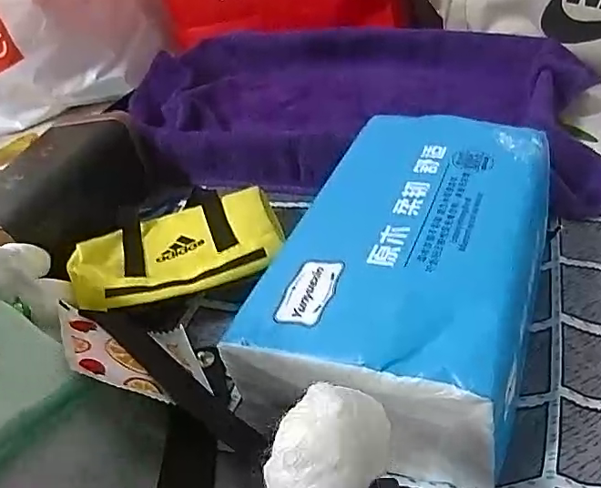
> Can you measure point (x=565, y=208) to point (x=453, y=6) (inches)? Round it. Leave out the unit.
10
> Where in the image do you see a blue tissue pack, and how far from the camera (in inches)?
(x=400, y=288), 7 in
